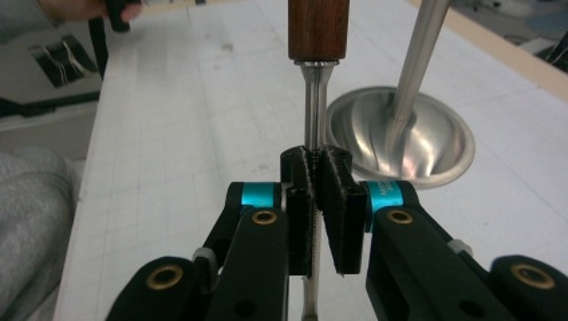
camera proximity the surface at (548, 76) vs the surface at (237, 270) ... the surface at (237, 270)
which farther the surface at (319, 190) or the surface at (34, 221) ... the surface at (34, 221)
the surface at (213, 138) camera range ... 11.6 inches
range the surface at (548, 76) to the surface at (213, 138) ... 16.7 inches
